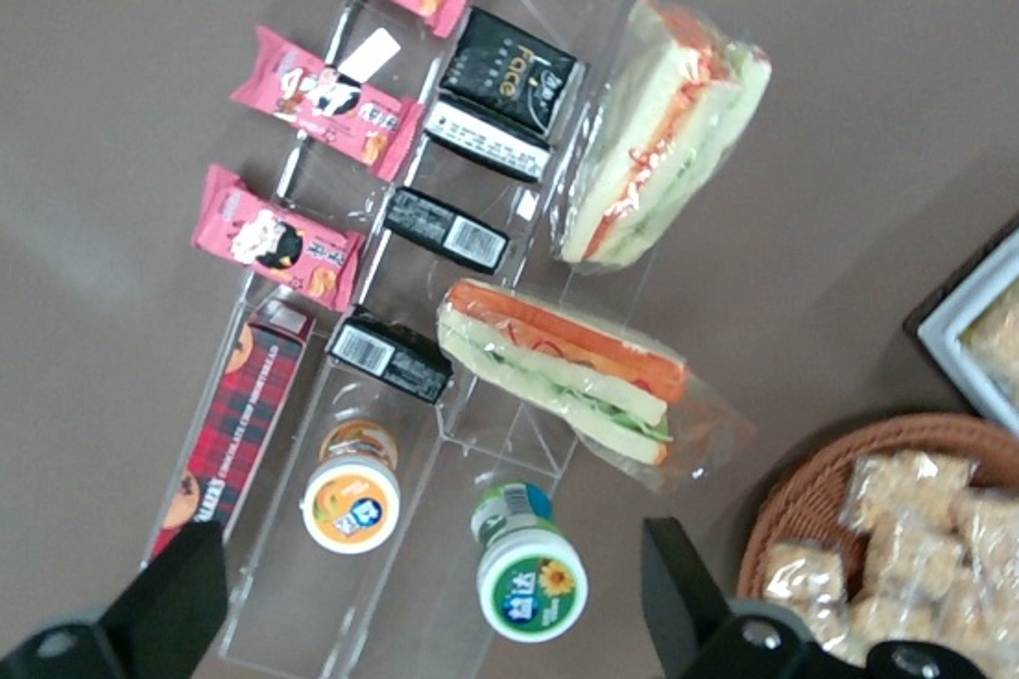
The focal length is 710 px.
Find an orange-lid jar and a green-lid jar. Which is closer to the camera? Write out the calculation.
Orange-lid jar: pixel (349, 504), depth ≈ 40.5 cm
Green-lid jar: pixel (530, 578), depth ≈ 35.5 cm
Compare the depths: 35.5 < 40.5
Closer to the camera: green-lid jar
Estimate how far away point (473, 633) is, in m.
0.596
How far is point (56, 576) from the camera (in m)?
0.571
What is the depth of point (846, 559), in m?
0.586
